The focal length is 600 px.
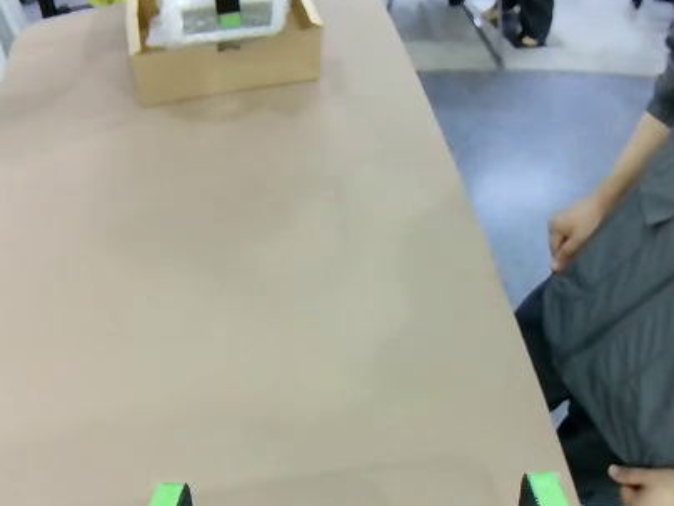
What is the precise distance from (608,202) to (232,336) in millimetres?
516

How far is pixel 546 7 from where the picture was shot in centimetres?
232.7

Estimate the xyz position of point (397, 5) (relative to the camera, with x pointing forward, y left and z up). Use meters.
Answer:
(2.497, -0.257, 1.077)

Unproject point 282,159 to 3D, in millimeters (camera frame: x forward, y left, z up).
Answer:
(718, 64, 112)

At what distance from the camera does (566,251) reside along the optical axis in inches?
30.86

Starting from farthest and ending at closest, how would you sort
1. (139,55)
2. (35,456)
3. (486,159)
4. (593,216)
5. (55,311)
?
(486,159)
(593,216)
(139,55)
(55,311)
(35,456)

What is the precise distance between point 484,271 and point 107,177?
17.58 inches

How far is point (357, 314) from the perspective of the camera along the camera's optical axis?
1.978ft

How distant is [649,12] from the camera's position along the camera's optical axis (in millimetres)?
2819

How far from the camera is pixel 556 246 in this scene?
2.653 feet

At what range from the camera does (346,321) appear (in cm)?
59.7

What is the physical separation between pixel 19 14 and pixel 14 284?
2.014 meters

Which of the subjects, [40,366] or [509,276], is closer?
[40,366]

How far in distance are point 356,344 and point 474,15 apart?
7.655ft

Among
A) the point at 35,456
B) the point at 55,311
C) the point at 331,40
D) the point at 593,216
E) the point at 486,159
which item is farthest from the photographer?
the point at 486,159

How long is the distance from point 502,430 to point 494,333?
0.339 ft

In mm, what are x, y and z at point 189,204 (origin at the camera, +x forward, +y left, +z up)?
(672, 165, 56)

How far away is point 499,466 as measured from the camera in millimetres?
519

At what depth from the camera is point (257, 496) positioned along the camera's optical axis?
491 mm

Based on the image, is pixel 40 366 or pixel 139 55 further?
pixel 139 55

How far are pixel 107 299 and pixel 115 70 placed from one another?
0.381 m

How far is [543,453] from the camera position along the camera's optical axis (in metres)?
0.529
